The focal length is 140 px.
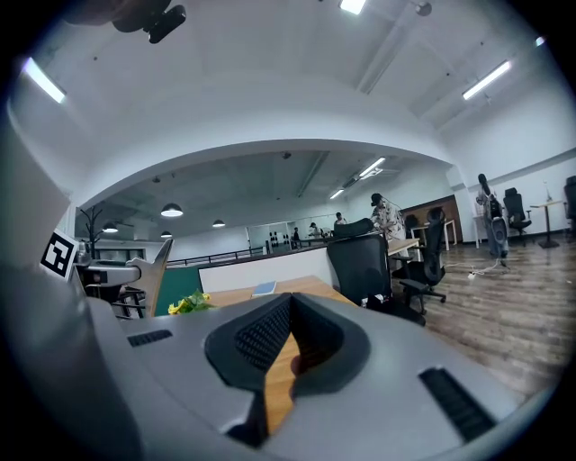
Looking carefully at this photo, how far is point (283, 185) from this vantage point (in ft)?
15.88

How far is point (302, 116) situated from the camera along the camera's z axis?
54.55 inches

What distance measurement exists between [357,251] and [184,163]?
2033 mm

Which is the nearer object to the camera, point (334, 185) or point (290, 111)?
point (290, 111)

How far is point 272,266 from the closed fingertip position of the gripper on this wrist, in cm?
101.8

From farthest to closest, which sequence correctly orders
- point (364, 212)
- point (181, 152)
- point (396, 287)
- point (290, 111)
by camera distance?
point (364, 212) > point (396, 287) > point (290, 111) > point (181, 152)

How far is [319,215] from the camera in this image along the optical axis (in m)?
5.25

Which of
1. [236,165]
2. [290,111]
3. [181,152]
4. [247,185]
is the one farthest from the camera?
[247,185]

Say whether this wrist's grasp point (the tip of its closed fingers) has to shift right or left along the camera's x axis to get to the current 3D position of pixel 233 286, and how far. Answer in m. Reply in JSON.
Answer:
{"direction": "left", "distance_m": 0.466}

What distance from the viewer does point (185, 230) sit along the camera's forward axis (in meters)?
4.37

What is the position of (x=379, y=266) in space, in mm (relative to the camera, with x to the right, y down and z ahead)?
(747, 330, 1019)

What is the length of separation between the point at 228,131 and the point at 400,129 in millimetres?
2689

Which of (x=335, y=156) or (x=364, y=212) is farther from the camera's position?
(x=364, y=212)

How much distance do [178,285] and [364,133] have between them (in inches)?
105.23

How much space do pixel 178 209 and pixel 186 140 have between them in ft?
7.23

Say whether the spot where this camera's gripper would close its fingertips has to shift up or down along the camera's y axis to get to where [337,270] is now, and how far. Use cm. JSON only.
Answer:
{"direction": "down", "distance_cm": 30.6}

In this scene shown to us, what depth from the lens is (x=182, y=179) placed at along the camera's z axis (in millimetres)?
3064

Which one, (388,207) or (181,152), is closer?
(181,152)

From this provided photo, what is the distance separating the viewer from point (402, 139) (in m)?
1.61

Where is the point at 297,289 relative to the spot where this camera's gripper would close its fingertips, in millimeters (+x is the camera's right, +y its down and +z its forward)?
(45, 358, 744)

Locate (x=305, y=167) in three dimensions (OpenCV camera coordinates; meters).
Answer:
(0.454, -1.953, 4.236)

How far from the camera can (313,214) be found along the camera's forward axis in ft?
17.19

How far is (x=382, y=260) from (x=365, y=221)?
0.38 m

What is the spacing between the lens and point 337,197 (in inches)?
211.72

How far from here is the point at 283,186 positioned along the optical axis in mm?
4865

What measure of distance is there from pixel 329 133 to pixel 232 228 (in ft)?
14.19

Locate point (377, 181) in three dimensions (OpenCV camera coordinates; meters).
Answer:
(3.236, -1.734, 4.490)
